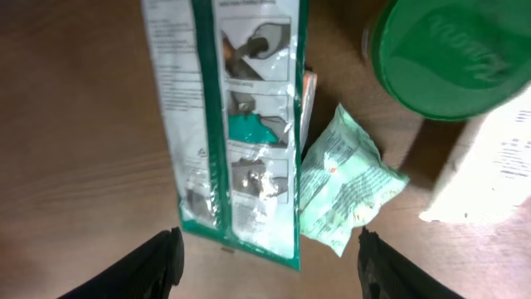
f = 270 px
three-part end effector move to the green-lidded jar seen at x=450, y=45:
right 0.079 m; up 0.064 m; forward 0.048 m
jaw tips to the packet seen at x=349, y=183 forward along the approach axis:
0.107 m
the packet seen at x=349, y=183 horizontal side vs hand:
right
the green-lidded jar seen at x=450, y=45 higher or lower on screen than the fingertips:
higher
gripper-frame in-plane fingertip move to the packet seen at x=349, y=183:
right 0.066 m; down 0.040 m
